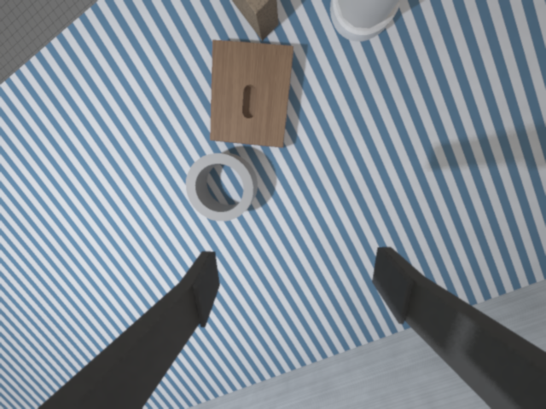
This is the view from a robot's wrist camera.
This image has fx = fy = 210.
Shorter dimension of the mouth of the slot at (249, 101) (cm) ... 1.9
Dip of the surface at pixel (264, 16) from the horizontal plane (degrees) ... 90
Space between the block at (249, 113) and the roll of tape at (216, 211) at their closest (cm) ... 1.8
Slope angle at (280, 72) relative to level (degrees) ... 0
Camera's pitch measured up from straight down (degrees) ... 14
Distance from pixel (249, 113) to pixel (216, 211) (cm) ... 16.2
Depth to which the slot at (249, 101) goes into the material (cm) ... 1.4
